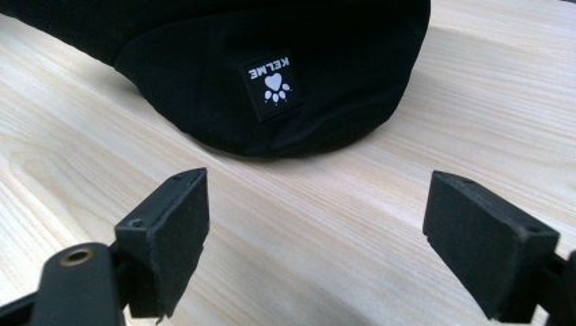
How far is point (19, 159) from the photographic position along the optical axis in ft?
0.635

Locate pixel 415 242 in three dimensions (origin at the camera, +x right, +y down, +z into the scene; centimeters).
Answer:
(6.6, 4.1, 15.2)

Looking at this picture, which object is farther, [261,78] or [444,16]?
[444,16]

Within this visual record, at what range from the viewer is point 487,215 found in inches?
2.84

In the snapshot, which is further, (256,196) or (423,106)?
(423,106)

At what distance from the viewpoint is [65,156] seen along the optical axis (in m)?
0.194

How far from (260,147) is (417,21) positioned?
4.94 inches

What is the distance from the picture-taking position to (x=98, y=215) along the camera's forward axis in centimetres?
16.4

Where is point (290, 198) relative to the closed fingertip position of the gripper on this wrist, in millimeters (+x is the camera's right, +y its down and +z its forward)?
(-7, 14, 58)

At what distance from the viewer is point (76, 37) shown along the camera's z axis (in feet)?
0.582

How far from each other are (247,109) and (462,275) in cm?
12.7

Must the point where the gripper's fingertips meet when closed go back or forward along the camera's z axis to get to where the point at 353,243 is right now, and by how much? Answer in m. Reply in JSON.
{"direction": "forward", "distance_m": 0.039}

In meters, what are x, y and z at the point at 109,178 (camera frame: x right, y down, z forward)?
(-0.110, 0.010, 0.182)

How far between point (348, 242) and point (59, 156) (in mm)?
193

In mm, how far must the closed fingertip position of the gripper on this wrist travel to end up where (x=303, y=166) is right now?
74

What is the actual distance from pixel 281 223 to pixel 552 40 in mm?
331

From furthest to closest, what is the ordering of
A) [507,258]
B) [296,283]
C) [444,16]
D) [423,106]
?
[444,16] > [423,106] > [296,283] > [507,258]

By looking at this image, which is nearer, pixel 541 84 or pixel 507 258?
pixel 507 258

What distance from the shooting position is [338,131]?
18.3 cm

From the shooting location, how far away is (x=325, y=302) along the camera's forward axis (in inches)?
5.24

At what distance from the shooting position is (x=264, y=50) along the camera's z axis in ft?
0.539

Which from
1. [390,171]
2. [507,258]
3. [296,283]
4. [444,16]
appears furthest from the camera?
[444,16]

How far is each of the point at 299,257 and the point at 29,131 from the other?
214mm

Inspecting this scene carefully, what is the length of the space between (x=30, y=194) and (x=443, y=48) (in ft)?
1.135

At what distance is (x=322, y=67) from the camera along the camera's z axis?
17.4cm

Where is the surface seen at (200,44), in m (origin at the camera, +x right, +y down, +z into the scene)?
(-0.048, -0.066, 0.163)

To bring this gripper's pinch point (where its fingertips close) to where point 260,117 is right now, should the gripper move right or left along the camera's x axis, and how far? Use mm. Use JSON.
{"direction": "left", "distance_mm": 24}
